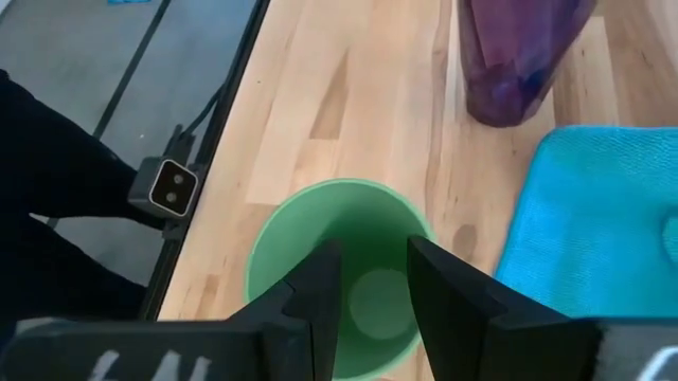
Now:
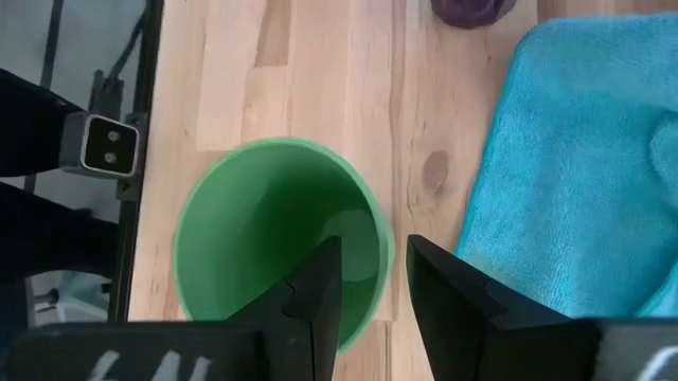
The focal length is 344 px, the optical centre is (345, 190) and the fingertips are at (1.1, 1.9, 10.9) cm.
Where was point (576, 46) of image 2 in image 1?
[592, 146]
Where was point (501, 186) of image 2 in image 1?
[527, 261]
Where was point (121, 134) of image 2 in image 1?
[184, 179]
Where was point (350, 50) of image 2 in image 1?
[394, 132]
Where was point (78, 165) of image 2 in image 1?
[146, 199]
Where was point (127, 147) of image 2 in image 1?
[186, 191]
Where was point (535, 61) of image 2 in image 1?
[556, 156]
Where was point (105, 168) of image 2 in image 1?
[165, 206]
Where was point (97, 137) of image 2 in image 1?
[166, 178]
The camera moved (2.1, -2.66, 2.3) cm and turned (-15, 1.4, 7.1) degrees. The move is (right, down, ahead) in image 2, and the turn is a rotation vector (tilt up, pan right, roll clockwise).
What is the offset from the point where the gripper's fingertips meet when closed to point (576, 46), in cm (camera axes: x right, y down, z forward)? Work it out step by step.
Match in image 1: (592, 146)
Lens distortion: small
With the camera's turn undone = (592, 146) rotated by (15, -1.4, -7.1) degrees = (586, 18)
Shift in y = 18 − 46 = -28 px
Pixels from centre = 18 − 190 = -172 px
Depth = (focal length × move down − pixels from centre × move ahead) ÷ shift = (344 × (-2.66) − (-172) × 2.3) ÷ (-28) = (-915.04 − (-395.6)) ÷ (-28) = -519.44 ÷ (-28) = 18.6 cm
Right of the camera ≈ 12.7 cm
Down from the camera ≈ -7.9 cm
From the fingertips = (right, down, depth) − fingertips = (12.7, -7.9, 18.6) − (1.1, 1.9, 10.9) = (11.6, -9.8, 7.7) cm
Between the fingers? no
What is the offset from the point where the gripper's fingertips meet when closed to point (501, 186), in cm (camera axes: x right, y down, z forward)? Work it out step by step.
Match in image 1: (527, 261)
Lens distortion: small
With the camera's turn undone = (527, 261) rotated by (15, -1.4, -7.1) degrees = (516, 148)
Shift in y = 148 − 186 = -38 px
Pixels from centre = 148 − 190 = -42 px
Depth = (focal length × move down − pixels from centre × move ahead) ÷ shift = (344 × (-2.66) − (-42) × 2.3) ÷ (-38) = (-915.04 − (-96.6)) ÷ (-38) = -818.44 ÷ (-38) = 21.5 cm
Right of the camera = (x − centre x) × depth ÷ focal length = (501 − 345) × 21.5 ÷ 344 = 9.8 cm
Down from the camera = (y − centre y) × depth ÷ focal length = (186 − 190) × 21.5 ÷ 344 = -0.2 cm
From the fingertips = (right, down, depth) − fingertips = (9.8, -0.2, 21.5) − (1.1, 1.9, 10.9) = (8.7, -2.1, 10.6) cm
Between the fingers? no
